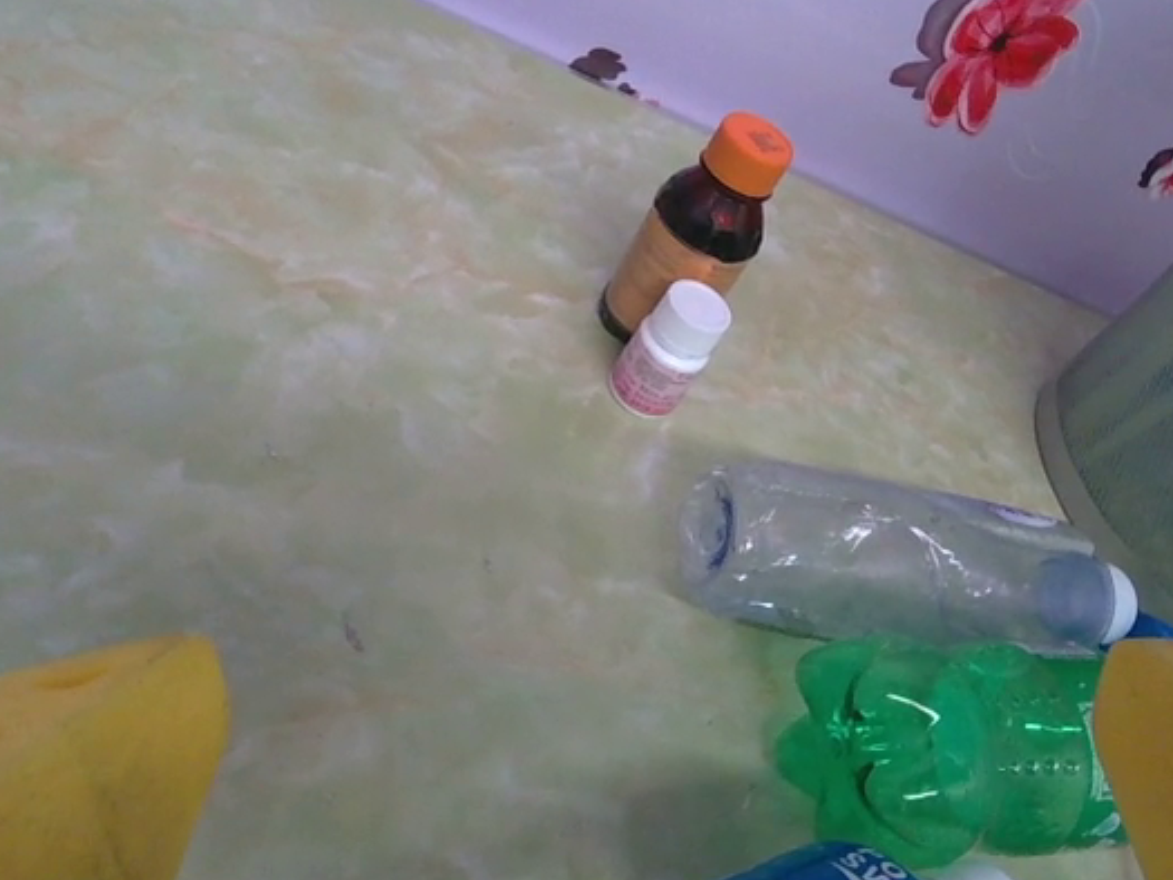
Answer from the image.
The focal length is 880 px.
- Turned a quarter turn counterclockwise, would the brown orange-capped bottle near (x=700, y=233) sit above the green bottle near (x=932, y=756) in the picture?
- no
- In standard image pixel coordinates, would the check x(the small white-capped bottle near (x=671, y=349)) < x(the green bottle near (x=932, y=756)) pass?
- yes
